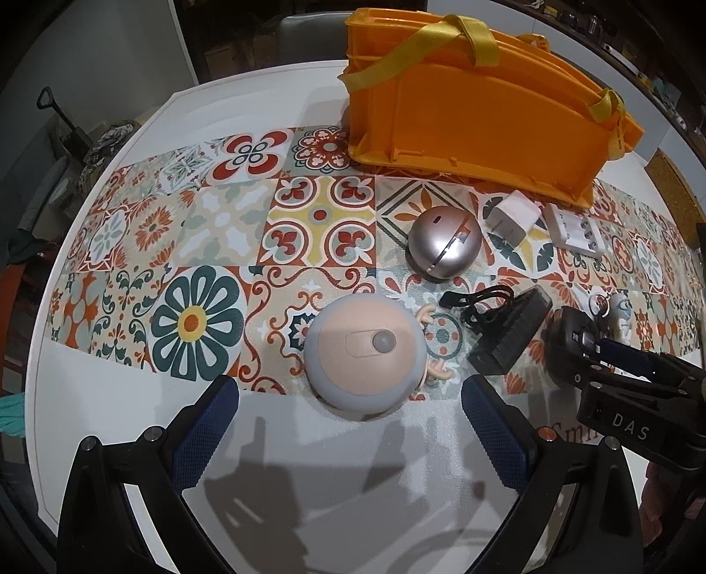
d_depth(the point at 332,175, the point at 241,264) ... 3.7 centimeters
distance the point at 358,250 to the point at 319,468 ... 15.6 centimeters
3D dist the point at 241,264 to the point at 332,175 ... 12.0 centimeters
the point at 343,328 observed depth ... 14.6 centimeters
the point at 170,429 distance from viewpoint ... 6.8 centimeters
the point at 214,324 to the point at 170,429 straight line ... 12.4 centimeters
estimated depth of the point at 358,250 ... 20.3 centimeters
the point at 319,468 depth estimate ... 14.5 centimeters
